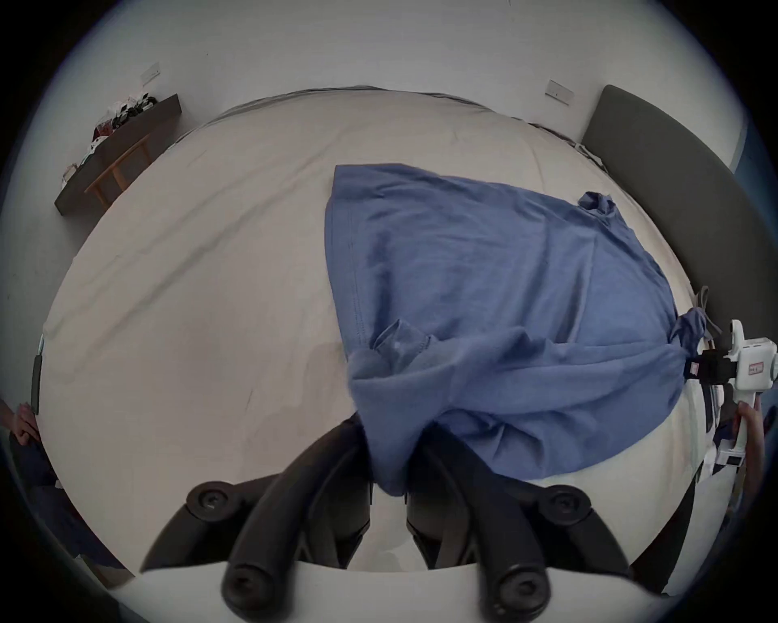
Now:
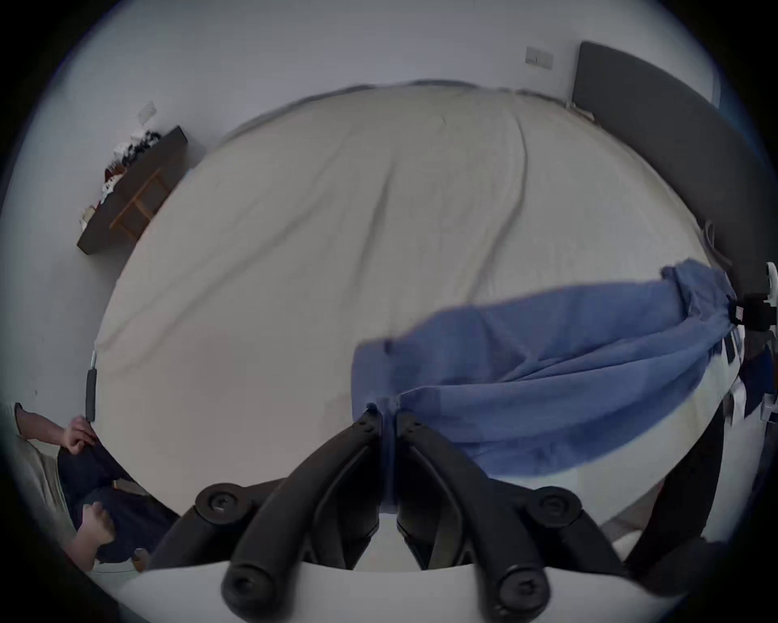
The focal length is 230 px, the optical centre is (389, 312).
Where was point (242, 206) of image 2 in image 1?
[199, 198]
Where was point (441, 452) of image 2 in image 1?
on the gripper
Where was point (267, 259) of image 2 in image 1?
[202, 281]
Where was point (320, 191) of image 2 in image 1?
[289, 193]
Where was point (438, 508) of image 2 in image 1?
on the gripper
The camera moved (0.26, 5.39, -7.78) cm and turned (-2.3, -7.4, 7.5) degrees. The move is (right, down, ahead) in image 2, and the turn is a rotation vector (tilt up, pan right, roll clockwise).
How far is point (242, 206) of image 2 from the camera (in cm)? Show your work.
In image 1: (199, 198)
Lens distortion: too large to triangulate
Depth ~ 34.7 cm
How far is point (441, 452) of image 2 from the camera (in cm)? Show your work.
In image 1: it moves with the camera, so can't triangulate
Depth ~ 6.9 cm
